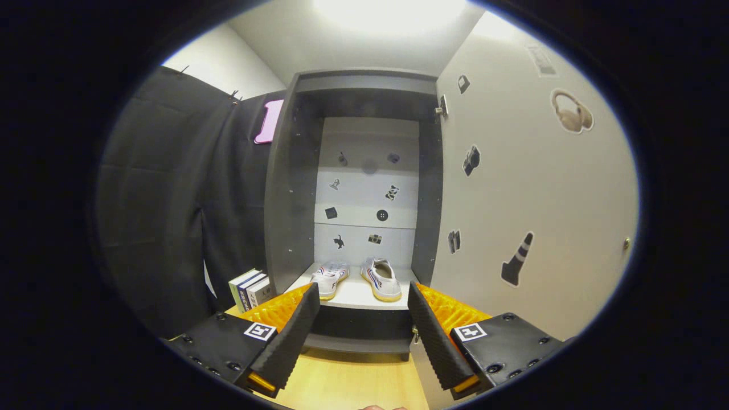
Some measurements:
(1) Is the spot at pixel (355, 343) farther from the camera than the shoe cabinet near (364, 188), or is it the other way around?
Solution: The shoe cabinet near (364, 188).
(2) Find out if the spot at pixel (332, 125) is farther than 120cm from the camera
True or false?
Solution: False.
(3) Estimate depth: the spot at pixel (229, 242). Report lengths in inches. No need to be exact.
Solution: 30in.
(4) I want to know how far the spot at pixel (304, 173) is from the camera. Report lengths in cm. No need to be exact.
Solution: 50cm.
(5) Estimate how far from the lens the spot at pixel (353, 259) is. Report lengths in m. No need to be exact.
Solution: 0.64m.
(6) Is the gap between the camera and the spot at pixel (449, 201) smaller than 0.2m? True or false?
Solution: False.
